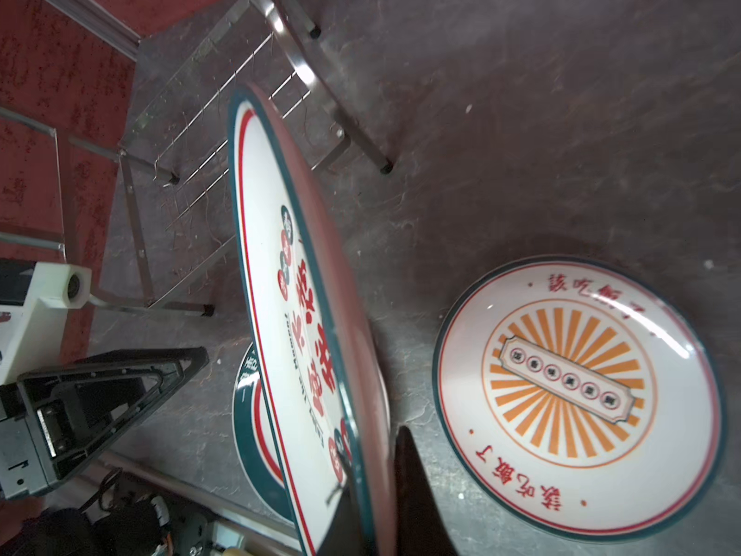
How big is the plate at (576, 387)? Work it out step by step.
Physical size ≈ 17.7 cm
Opposite edges: (515, 514), (641, 284)
Size in the image = √((641 - 515)² + (514 - 284)²) = 262 px
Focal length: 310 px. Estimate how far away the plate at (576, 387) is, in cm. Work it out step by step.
Distance = focal length · physical size / size in the image = 310 · 17.7 / 262 = 20.9 cm
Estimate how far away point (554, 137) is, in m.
0.29
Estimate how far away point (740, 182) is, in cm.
22.9
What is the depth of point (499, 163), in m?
0.30
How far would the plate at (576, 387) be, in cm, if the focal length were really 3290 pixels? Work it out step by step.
Distance = focal length · physical size / size in the image = 3290 · 17.7 / 262 = 222.3 cm
